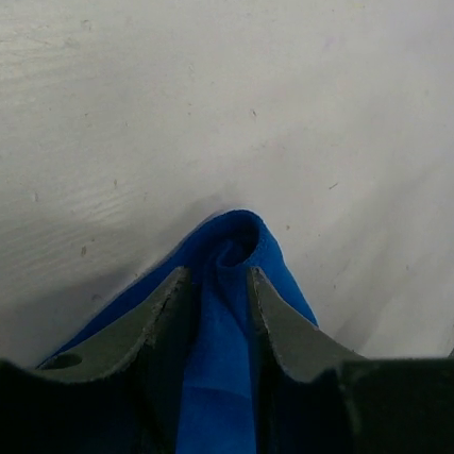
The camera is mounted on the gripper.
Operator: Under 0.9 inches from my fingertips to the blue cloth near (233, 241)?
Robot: no
